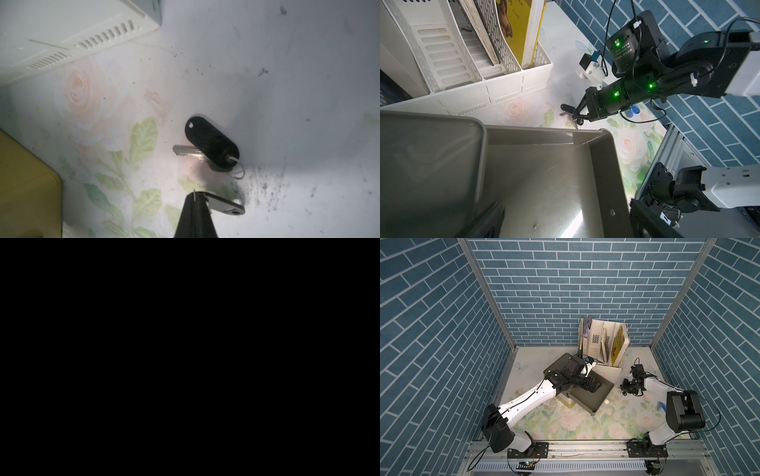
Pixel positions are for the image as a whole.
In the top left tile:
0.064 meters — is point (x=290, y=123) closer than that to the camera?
no
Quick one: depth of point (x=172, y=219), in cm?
14.1 centimeters
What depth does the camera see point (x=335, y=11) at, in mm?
71 millimeters
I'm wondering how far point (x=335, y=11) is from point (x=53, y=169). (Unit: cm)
33.1 centimeters
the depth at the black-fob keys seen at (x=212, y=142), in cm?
10.5 centimeters
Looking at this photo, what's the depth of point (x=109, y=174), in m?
0.159 meters
